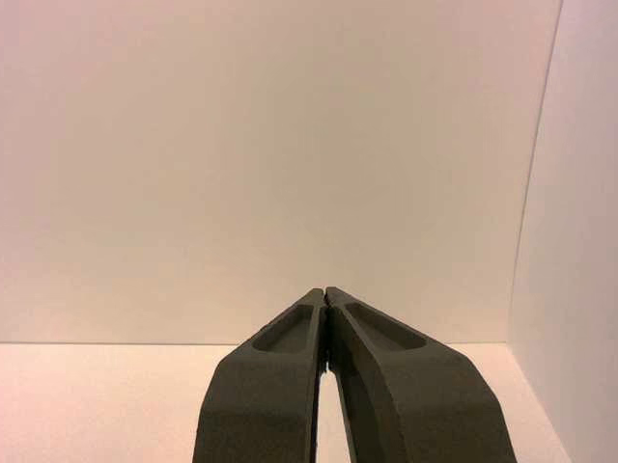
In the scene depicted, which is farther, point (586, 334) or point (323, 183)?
point (323, 183)

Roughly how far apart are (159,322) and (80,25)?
1.427 feet

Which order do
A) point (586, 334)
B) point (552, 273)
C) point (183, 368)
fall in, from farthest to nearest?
point (183, 368)
point (552, 273)
point (586, 334)

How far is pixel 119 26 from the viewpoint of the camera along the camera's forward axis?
19.60 inches

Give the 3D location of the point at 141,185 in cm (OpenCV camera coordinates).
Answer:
(-23.5, -6.5, 57.2)

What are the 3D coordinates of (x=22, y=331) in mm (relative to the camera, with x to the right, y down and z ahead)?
(-474, 165, 669)

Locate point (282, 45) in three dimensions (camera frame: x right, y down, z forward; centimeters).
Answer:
(-3.2, -22.6, 49.5)

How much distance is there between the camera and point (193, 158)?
55.4 centimetres

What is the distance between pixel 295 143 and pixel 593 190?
34.3cm

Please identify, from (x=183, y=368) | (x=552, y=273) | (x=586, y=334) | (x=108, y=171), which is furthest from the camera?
(x=183, y=368)

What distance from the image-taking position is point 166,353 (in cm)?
66.3

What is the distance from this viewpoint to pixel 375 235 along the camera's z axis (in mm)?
587

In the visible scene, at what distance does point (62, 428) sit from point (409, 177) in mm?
570

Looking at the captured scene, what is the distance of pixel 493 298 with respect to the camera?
0.626 meters

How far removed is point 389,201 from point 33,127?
0.495 metres

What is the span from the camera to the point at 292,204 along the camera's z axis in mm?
573

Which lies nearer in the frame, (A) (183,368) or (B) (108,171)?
(B) (108,171)

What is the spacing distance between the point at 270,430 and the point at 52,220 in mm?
648

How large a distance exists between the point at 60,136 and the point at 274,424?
1.995 ft

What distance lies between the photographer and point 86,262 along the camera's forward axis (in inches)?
24.41

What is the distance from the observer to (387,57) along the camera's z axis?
0.493 m

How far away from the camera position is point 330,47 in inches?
19.34

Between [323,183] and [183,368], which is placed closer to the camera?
[323,183]
